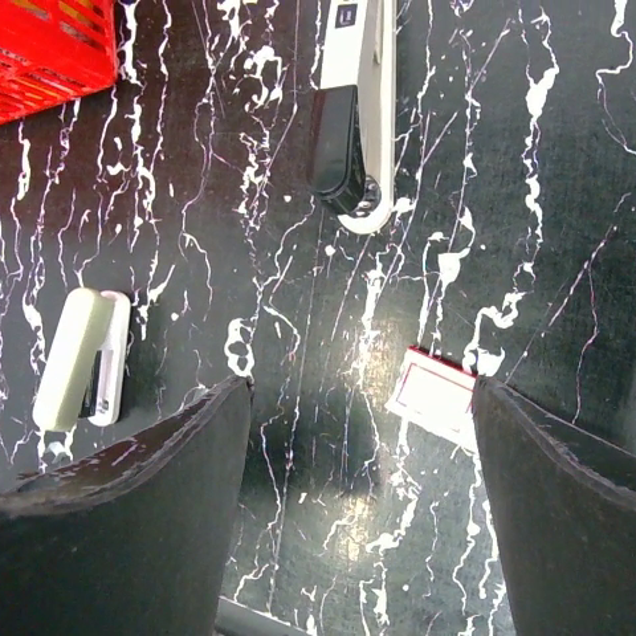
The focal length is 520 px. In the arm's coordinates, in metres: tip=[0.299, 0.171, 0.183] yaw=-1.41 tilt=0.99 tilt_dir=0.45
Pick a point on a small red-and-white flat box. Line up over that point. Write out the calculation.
Small red-and-white flat box: at (437, 399)
Going straight down, the gripper lands at: (481, 371)
Gap right in the image ≈ -0.023 m
Gap up in the image ≈ -0.017 m
Image right, in the arm's axes = (cos(yaw), sin(yaw)) = (cos(-1.41), sin(-1.41)) = (0.160, -0.987)
Image up, in the arm's axes = (-sin(yaw), cos(yaw)) = (0.987, 0.160)
Move = gap right × image right + gap up × image up = -0.023 × (0.160, -0.987) + (-0.017) × (0.987, 0.160) = (-0.020, 0.020) m
New position = tip + move = (0.299, 0.171) + (-0.020, 0.020) = (0.279, 0.191) m
Length of the move = √((-0.020)² + 0.020²) = 0.028 m
Lined up before the move (within 0.02 m)? 0.028 ≥ 0.02, so no
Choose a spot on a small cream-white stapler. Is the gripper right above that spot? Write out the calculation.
Small cream-white stapler: at (80, 359)
Going straight down, the gripper lands at: (481, 371)
Gap right in the image ≈ -0.274 m
Gap up in the image ≈ 0.008 m
Image right, in the arm's axes = (cos(yaw), sin(yaw)) = (cos(-1.41), sin(-1.41)) = (0.160, -0.987)
Image up, in the arm's axes = (-sin(yaw), cos(yaw)) = (0.987, 0.160)
Move = gap right × image right + gap up × image up = -0.274 × (0.160, -0.987) + 0.008 × (0.987, 0.160) = (-0.036, 0.272) m
New position = tip + move = (0.299, 0.171) + (-0.036, 0.272) = (0.263, 0.443) m
Length of the move = √((-0.036)² + 0.272²) = 0.274 m
Lined up (within 0.02 m)? 0.274 ≥ 0.02, so no
